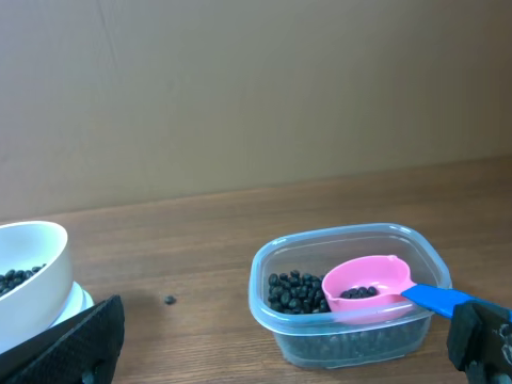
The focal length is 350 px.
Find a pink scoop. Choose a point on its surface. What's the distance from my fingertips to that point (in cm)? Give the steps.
Where the fingertips would meet: at (291, 318), depth ≈ 9.5 cm
Pink scoop: at (379, 271), depth ≈ 31.8 cm
Ahead = object depth - fingertip depth = 31.8 - 9.5 = 22.3 cm
Right of the fingertips ≈ 8.1 cm
Down from the fingertips ≈ 3.9 cm
Total distance = √(ahead² + right² + down²) = √(22.3² + 8.1² + 3.9²) = 24.0 cm
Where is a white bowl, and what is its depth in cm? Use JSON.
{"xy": [16, 245], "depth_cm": 37.0}
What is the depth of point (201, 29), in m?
0.522
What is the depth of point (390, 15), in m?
0.529
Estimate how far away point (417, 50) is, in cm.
55.2
